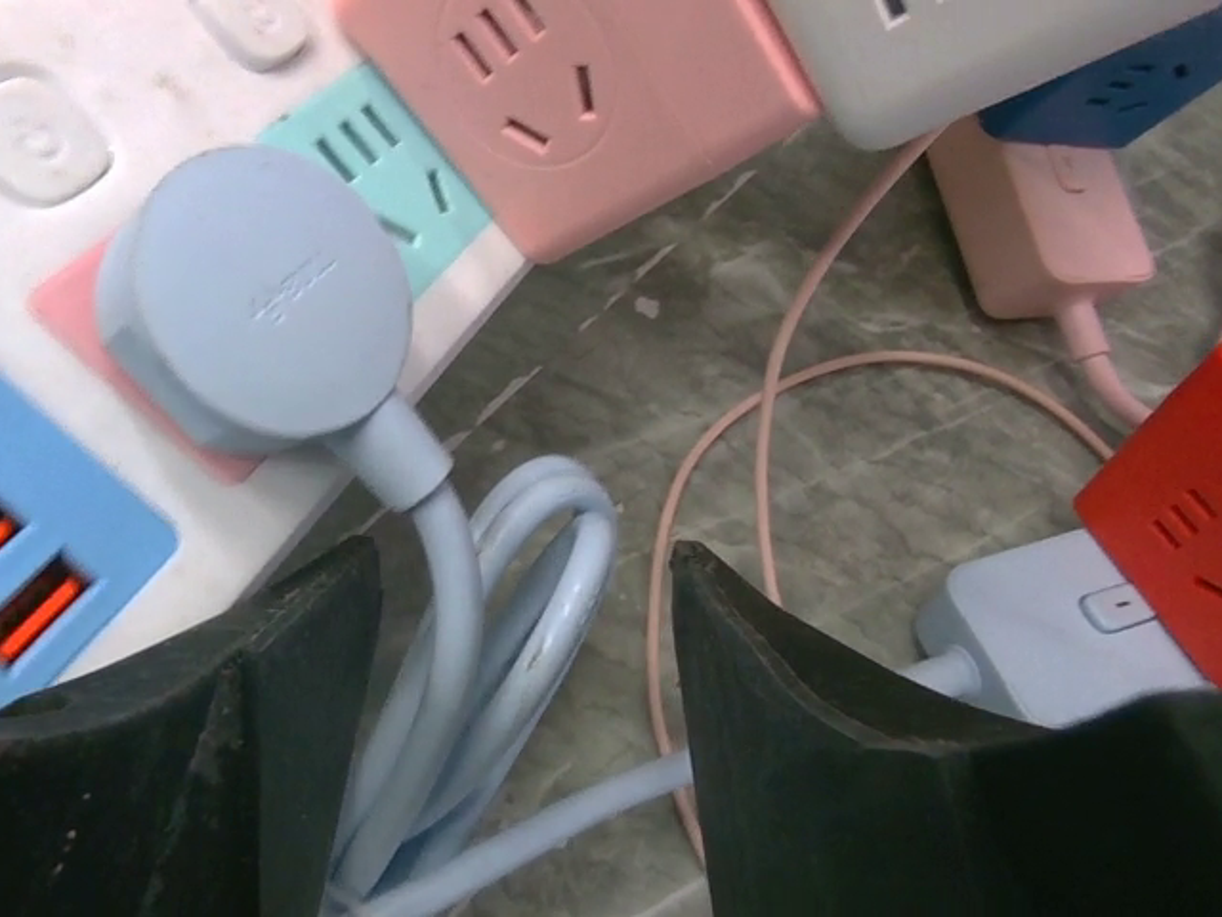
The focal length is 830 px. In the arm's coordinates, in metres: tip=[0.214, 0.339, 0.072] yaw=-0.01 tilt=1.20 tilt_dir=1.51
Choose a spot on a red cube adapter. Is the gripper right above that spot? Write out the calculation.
Red cube adapter: at (1215, 501)
Spot straight below the gripper: (521, 558)
Error right in the picture ≈ 0.151 m
Error up in the picture ≈ 0.019 m
Picture right, in the arm's axes = (cos(yaw), sin(yaw)) = (cos(-0.01), sin(-0.01)) = (1.000, -0.010)
Picture up, in the arm's axes = (-sin(yaw), cos(yaw)) = (0.010, 1.000)
Move = error right × picture right + error up × picture up = 0.151 × (1.000, -0.010) + 0.019 × (0.010, 1.000) = (0.151, 0.017) m
Goal = tip + move = (0.214, 0.339) + (0.151, 0.017) = (0.365, 0.356) m
Distance to move = √(0.151² + 0.017²) = 0.152 m
Lined up (within 0.02 m)? 0.152 ≥ 0.02, so no
